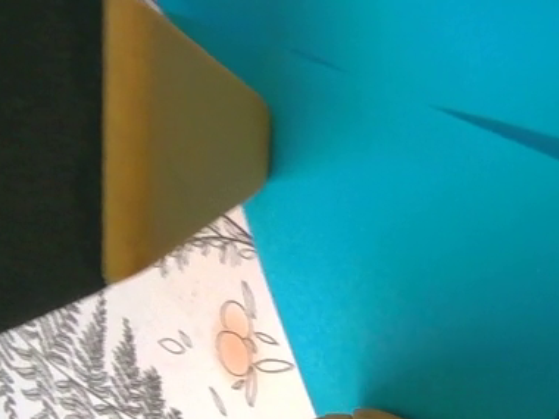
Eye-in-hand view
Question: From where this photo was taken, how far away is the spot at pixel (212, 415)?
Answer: 0.130 meters

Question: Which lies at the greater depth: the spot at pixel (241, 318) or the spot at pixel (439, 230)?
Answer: The spot at pixel (241, 318)

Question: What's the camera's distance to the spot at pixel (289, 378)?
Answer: 0.110 meters

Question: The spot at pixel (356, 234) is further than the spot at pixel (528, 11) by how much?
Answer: 0.023 meters

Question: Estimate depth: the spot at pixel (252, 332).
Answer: 0.116 meters

